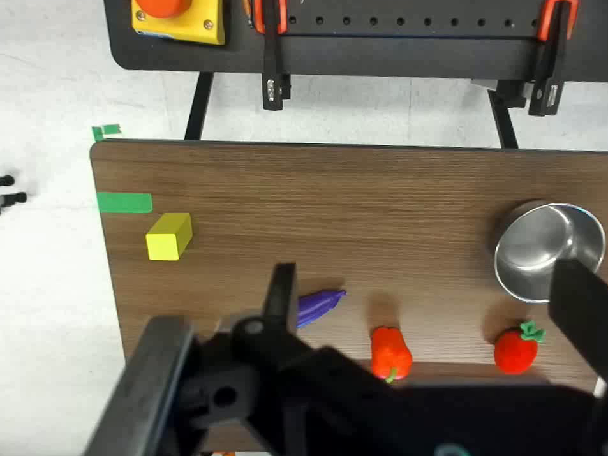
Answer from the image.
Need the closer of the point at x=40, y=332 and the point at x=520, y=227 to the camera.
Answer: It looks like the point at x=520, y=227 is nearer.
Compared with the point at x=29, y=264, is the point at x=318, y=307 closer to the camera? Answer yes or no.
Answer: Yes
What depth would a depth sensor at the camera report for the point at x=56, y=335?
Answer: 1451 millimetres from the camera.
